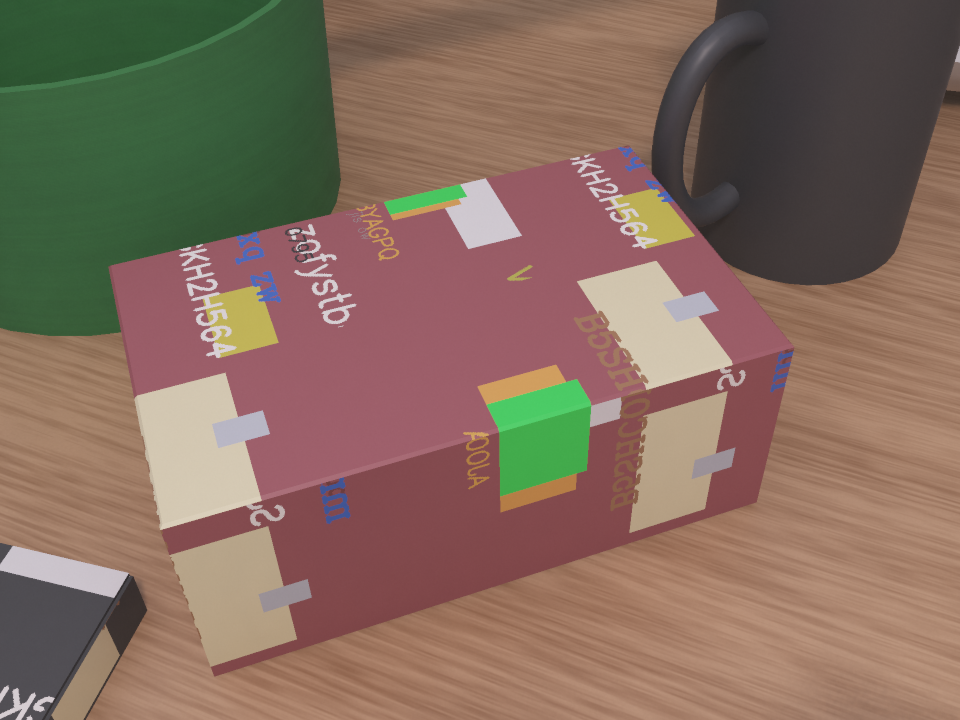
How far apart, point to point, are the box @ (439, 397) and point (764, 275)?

Straight line: 0.170 m.

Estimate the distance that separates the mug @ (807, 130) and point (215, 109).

About 0.183 m.

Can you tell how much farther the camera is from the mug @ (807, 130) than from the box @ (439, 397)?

It's 0.081 m farther away.

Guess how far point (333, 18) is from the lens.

Roughly 0.533 m.

